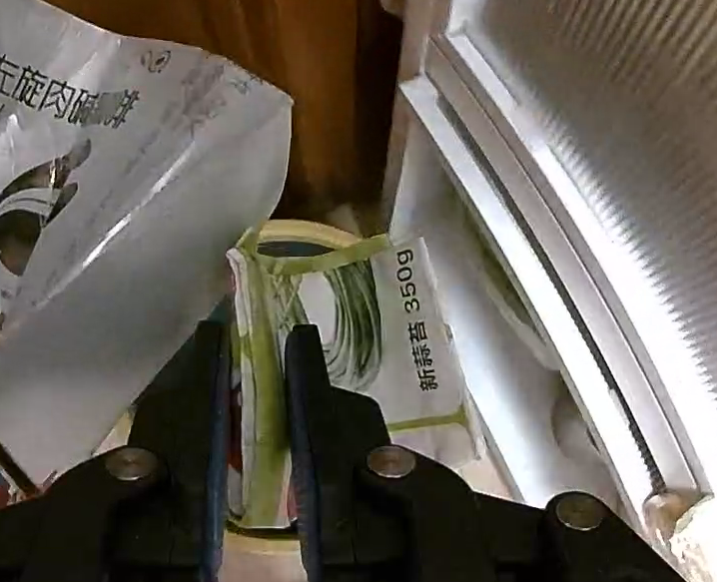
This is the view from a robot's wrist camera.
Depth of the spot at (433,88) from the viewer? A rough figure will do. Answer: 31 cm.
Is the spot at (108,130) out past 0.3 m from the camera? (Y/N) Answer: N
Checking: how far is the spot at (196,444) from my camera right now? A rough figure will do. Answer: About 8 cm.
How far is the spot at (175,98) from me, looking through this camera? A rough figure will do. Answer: The depth is 11 cm.
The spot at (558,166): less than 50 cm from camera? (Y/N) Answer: Y
